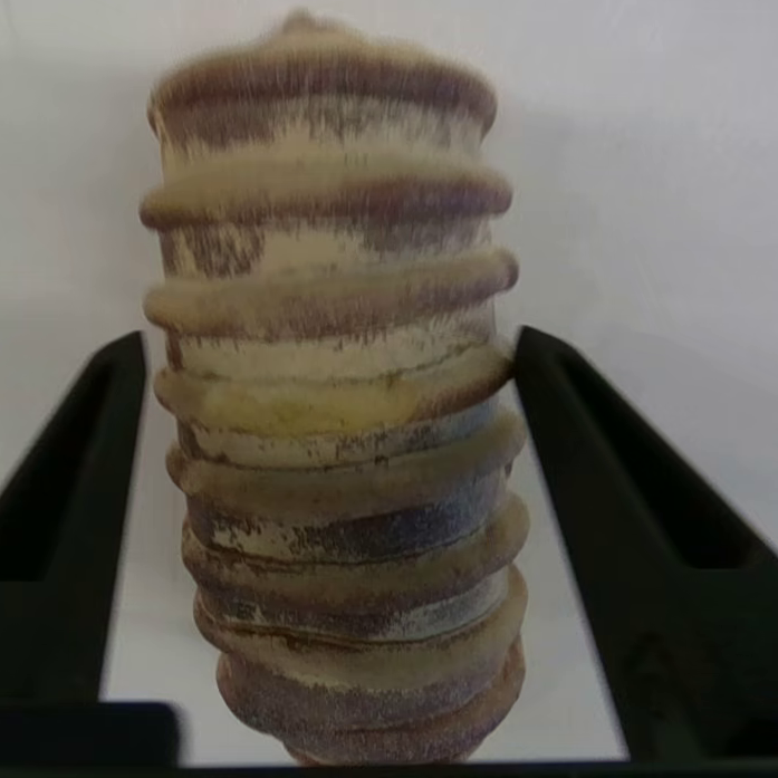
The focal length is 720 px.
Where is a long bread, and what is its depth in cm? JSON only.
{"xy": [334, 421], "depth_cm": 10.8}
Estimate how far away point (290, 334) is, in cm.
10.5
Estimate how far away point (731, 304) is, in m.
0.146
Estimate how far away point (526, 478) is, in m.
0.161
